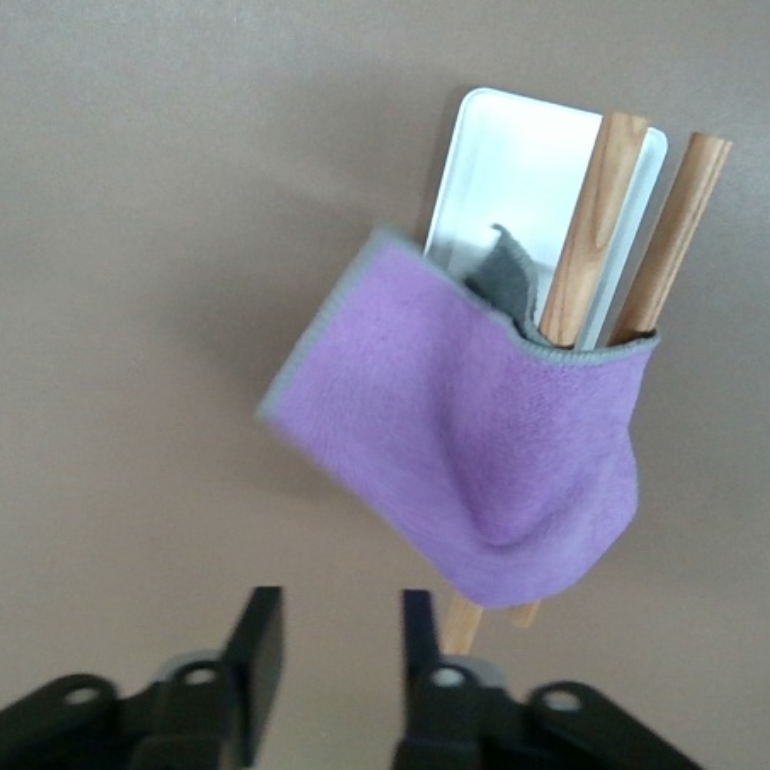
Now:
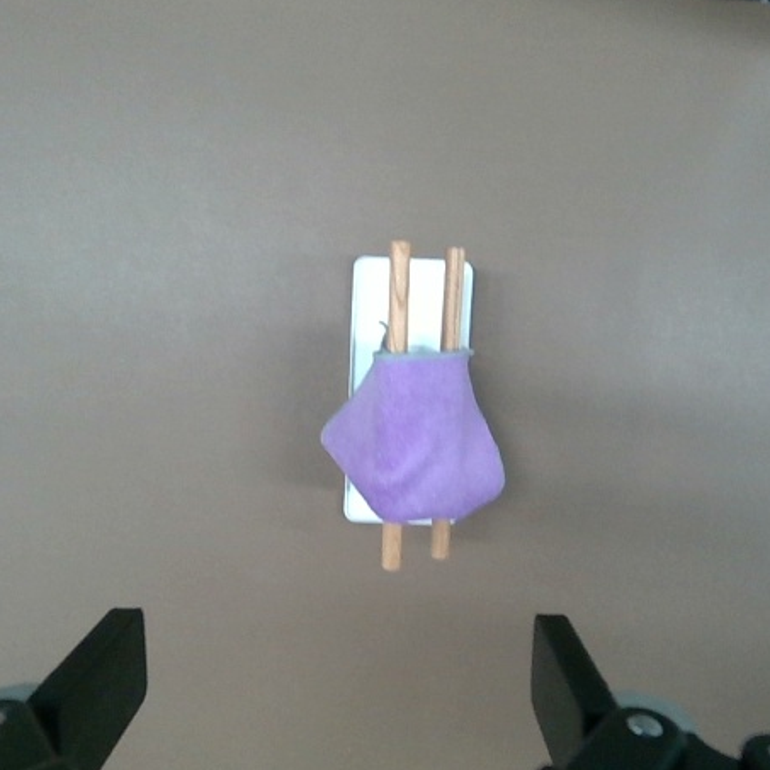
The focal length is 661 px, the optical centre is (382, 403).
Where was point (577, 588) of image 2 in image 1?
[660, 609]
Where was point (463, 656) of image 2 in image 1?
[492, 664]
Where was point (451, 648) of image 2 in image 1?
[480, 654]
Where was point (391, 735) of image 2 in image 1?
[384, 730]
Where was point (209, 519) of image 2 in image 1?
[167, 471]
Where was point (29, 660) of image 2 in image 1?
out of view
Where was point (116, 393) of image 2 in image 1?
[14, 264]
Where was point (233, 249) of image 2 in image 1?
[241, 23]
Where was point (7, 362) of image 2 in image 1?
out of view
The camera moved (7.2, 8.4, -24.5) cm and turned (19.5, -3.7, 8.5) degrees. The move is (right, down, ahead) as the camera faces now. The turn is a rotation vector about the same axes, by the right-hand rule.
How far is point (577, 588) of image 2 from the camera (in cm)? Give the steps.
Match in image 1: (660, 609)
Lens distortion: small
Without the rotation = (660, 609) rotated by (-19.5, 3.7, -8.5) degrees = (821, 849)
Disparity in y = 849 − 588 = 261 px
Pixels from centre = 849 − 403 = 446 px
Depth = (focal length × move down − pixels from centre × move ahead) / disparity = (661 × 8.4 − 446 × (-24.5)) / 261 = (5552.4 − (-10927)) / 261 = 16479.4 / 261 = 63.1 cm
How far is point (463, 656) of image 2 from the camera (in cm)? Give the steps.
Match in image 1: (492, 664)
Lens distortion: small
Without the rotation = (492, 664) rotated by (-19.5, 3.7, -8.5) degrees = (634, 955)
Disparity in y = 955 − 656 = 299 px
Pixels from centre = 955 − 403 = 552 px
Depth = (focal length × move down − pixels from centre × move ahead) / disparity = (661 × 8.4 − 552 × (-24.5)) / 299 = (5552.4 − (-13524)) / 299 = 19076.4 / 299 = 63.8 cm
